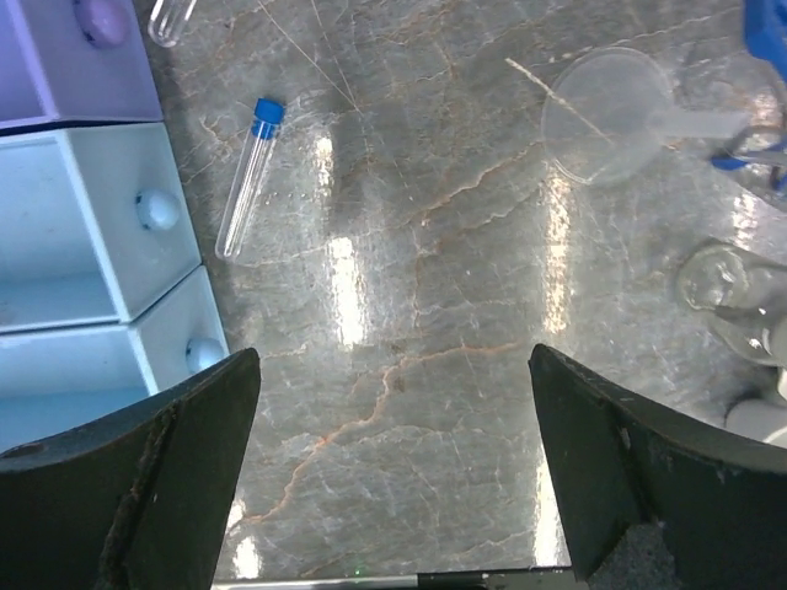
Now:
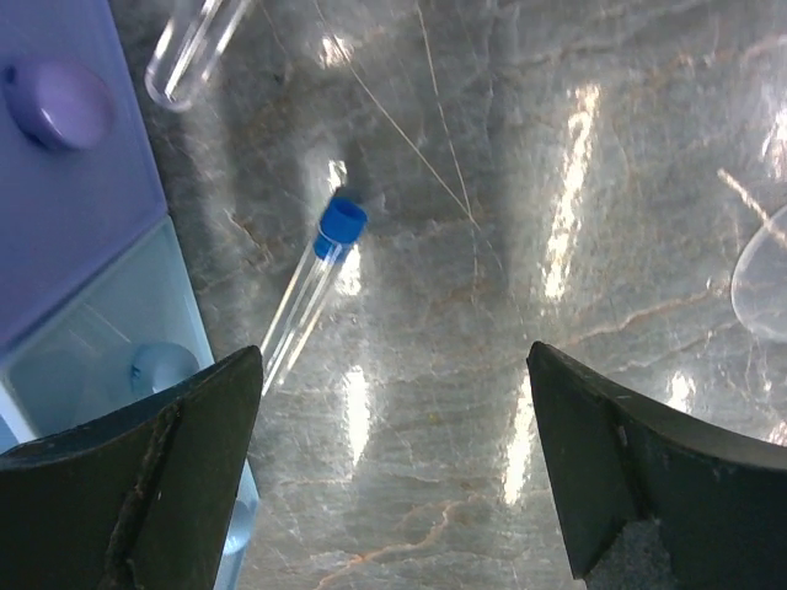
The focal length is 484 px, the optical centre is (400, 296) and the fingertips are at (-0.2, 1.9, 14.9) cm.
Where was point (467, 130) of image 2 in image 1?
[344, 48]
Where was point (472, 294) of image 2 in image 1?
[368, 166]
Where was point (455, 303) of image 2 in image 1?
[357, 175]
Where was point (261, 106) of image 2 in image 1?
[218, 45]
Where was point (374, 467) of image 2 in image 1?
[322, 335]
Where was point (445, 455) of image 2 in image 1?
[374, 316]
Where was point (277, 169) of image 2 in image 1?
[230, 85]
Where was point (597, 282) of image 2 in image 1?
[450, 148]
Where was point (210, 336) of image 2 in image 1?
[193, 218]
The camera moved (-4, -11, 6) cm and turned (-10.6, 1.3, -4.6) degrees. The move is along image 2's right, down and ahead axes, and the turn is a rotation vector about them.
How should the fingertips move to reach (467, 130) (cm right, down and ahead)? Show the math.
Match in image 1: (344, 48)
Lens distortion: small
Corrected for the turn = (344, 48) rotated by (10.6, -1.3, 4.6) degrees = (352, -84)
Shift in y = -84 - 130 = -214 px
Pixels from centre = -84 - 296 = -380 px
Depth = (focal length * move down - pixels from centre * move ahead) / shift = (484 * (-11) - (-380) * 6) / (-214) = (-5324 - (-2280)) / (-214) = -3044 / (-214) = 14.2 cm
Right of the camera = (x - centre x) * depth / focal length = (467 - 400) * 14.2 / 484 = 2.0 cm
Down from the camera = (y - centre y) * depth / focal length = (130 - 296) * 14.2 / 484 = -4.9 cm
Offset = (right, down, depth) - fingertips = (2.0, -4.9, 14.2) - (-0.2, 1.9, 14.9) = (2.2, -6.8, -0.7) cm
Between the fingers? no
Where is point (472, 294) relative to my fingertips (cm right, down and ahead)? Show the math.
Match in image 1: (368, 166)
Lens distortion: small
Corrected for the turn = (368, 166) rotated by (10.6, -1.3, 4.6) degrees = (369, 61)
Shift in y = 61 - 294 = -233 px
Pixels from centre = 61 - 296 = -235 px
Depth = (focal length * move down - pixels from centre * move ahead) / shift = (484 * (-11) - (-235) * 6) / (-233) = (-5324 - (-1410)) / (-233) = -3914 / (-233) = 16.8 cm
Right of the camera = (x - centre x) * depth / focal length = (472 - 400) * 16.8 / 484 = 2.5 cm
Down from the camera = (y - centre y) * depth / focal length = (294 - 296) * 16.8 / 484 = -0.1 cm
Offset = (right, down, depth) - fingertips = (2.5, -0.1, 16.8) - (-0.2, 1.9, 14.9) = (2.7, -2.0, 1.9) cm
Between the fingers? no
